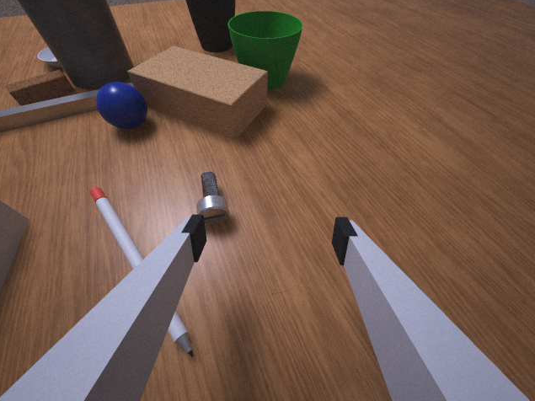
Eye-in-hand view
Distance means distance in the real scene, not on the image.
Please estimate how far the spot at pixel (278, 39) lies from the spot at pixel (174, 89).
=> 11.4 centimetres.
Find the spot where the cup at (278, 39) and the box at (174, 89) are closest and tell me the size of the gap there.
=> 1.3 centimetres.
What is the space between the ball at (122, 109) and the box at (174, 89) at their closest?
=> 0.9 centimetres.
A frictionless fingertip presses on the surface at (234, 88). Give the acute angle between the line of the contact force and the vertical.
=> 0°.
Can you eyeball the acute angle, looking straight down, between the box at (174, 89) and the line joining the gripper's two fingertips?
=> 26°.
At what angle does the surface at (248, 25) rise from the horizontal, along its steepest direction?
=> 79°.
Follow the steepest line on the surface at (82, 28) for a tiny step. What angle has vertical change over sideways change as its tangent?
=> 90°.
